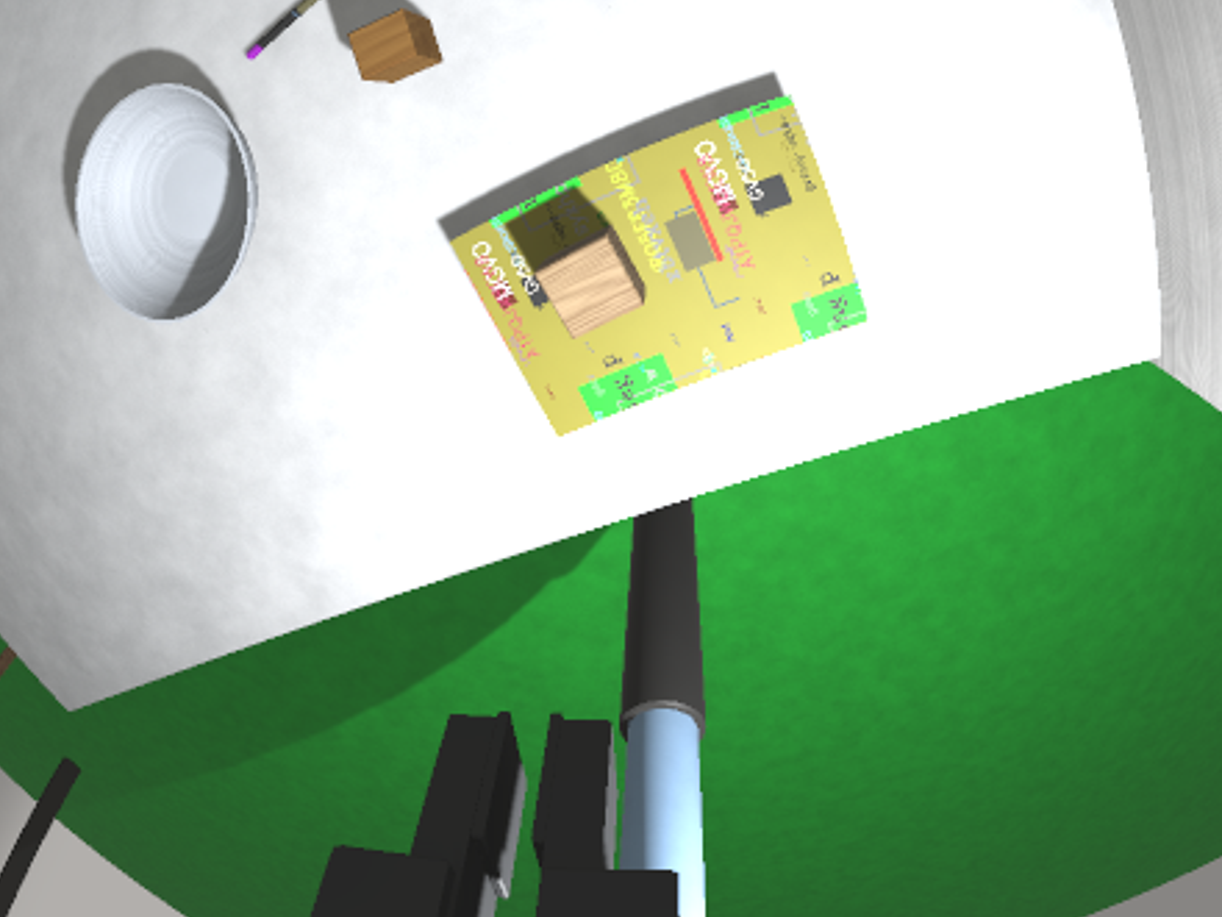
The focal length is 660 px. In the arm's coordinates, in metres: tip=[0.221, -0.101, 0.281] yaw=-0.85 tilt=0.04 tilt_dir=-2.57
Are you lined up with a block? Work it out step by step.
Block: pixel (395, 45)
Going straight down, the gripper lands at: (623, 310)
Gap right in the picture ≈ -0.130 m
Gap up in the picture ≈ 0.170 m
Picture right, in the arm's axes = (cos(yaw), sin(yaw)) = (cos(-0.85), sin(-0.85)) = (0.660, -0.751)
Picture up, in the arm's axes = (-sin(yaw), cos(yaw)) = (0.751, 0.660)
Move = gap right × picture right + gap up × picture up = -0.130 × (0.660, -0.751) + 0.170 × (0.751, 0.660) = (0.042, 0.210) m
Target = tip + move = (0.221, -0.101) + (0.042, 0.210) = (0.263, 0.109) m
Length of the move = √(0.042² + 0.210²) = 0.214 m
Lined up (within 0.02 m)? 0.214 ≥ 0.02, so no
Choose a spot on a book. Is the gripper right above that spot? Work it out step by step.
Book: pixel (695, 251)
Going straight down, the gripper lands at: (623, 310)
Gap right in the picture ≈ 0.042 m
Gap up in the picture ≈ 0.027 m
Picture right, in the arm's axes = (cos(yaw), sin(yaw)) = (cos(-0.85), sin(-0.85)) = (0.660, -0.751)
Picture up, in the arm's axes = (-sin(yaw), cos(yaw)) = (0.751, 0.660)
Move = gap right × picture right + gap up × picture up = 0.042 × (0.660, -0.751) + 0.027 × (0.751, 0.660) = (0.048, -0.014) m
Target = tip + move = (0.221, -0.101) + (0.048, -0.014) = (0.269, -0.115) m
Length of the move = √(0.048² + (-0.014)²) = 0.050 m
Lined up (within 0.02 m)? 0.050 ≥ 0.02, so no
